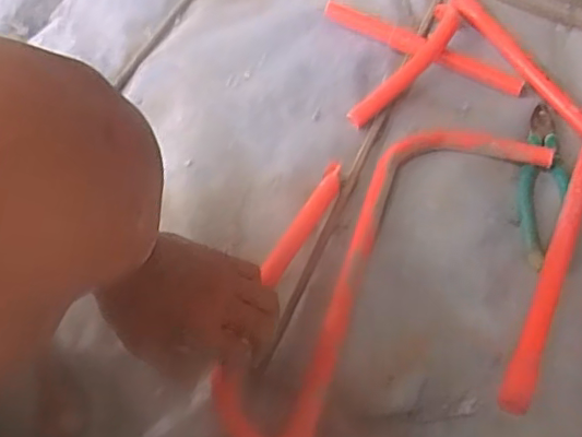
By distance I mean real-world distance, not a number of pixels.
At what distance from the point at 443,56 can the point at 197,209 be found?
0.349 metres

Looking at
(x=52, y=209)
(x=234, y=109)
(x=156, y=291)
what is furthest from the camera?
(x=234, y=109)

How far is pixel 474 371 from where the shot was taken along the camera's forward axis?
1.839 feet

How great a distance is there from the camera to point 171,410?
0.583 m

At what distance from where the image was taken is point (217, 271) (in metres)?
0.493

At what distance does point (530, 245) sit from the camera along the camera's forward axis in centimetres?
64.3

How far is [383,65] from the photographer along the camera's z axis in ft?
2.467

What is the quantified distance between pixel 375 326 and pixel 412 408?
7.9 cm

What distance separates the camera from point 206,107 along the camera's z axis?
2.418 feet

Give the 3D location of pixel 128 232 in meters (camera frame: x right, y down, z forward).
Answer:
(-0.061, 0.005, 0.237)

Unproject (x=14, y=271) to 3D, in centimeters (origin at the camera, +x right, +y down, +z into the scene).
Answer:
(-9.1, 1.7, 21.2)

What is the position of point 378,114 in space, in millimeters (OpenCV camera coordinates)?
(99, -118, 710)

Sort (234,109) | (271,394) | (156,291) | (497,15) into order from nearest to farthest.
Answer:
(156,291) < (271,394) < (234,109) < (497,15)

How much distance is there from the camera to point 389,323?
0.586 meters

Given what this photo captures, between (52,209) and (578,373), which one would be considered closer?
(52,209)

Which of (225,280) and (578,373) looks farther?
(578,373)

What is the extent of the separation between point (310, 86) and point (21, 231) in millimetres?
570

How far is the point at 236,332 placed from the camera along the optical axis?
1.603 feet

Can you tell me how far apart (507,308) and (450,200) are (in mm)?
126

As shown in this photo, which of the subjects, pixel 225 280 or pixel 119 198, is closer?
pixel 119 198

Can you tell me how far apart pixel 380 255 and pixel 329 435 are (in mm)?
178

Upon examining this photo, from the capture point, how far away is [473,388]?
553 millimetres

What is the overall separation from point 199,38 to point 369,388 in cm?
49.0
